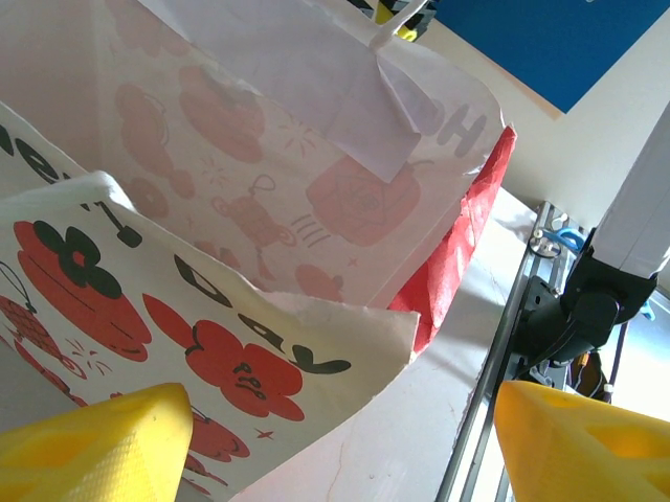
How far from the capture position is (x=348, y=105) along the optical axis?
17.4 centimetres

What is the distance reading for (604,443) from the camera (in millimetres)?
71

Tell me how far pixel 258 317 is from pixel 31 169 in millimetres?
67

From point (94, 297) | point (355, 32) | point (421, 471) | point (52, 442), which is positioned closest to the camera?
point (52, 442)

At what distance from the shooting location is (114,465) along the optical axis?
6.5cm

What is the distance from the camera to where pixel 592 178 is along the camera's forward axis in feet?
2.121

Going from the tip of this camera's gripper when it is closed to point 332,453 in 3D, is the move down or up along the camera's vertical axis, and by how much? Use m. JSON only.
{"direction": "down", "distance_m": 0.122}

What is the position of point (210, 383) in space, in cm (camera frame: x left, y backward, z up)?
(3.8, -12.5, -4.0)

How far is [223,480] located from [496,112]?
21.7 centimetres

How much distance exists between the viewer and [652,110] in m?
0.563

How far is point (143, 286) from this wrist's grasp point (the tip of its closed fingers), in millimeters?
55

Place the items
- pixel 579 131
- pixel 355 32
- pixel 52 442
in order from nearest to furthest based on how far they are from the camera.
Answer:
pixel 52 442
pixel 355 32
pixel 579 131

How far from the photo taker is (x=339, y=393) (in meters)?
0.094

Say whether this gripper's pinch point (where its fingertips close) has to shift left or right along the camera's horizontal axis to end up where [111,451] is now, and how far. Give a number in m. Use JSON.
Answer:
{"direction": "left", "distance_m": 0.037}

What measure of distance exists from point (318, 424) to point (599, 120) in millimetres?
669

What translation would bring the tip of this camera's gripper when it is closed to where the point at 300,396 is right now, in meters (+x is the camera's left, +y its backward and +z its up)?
(0.010, -0.010, -0.002)

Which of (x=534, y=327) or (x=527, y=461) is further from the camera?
(x=534, y=327)

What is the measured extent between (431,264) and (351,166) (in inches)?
4.00

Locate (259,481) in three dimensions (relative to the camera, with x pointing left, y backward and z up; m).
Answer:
(0.053, -0.285, -0.161)

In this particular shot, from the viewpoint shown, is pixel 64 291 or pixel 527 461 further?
pixel 64 291

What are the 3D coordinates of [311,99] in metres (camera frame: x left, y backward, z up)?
(0.011, -0.179, 0.066)

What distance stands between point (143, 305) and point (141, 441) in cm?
4.4

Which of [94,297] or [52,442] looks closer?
[52,442]

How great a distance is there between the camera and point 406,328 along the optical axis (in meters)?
0.079

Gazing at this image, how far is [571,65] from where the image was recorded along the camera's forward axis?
1.907 ft

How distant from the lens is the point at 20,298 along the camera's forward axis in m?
0.158

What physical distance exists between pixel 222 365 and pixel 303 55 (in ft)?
0.424
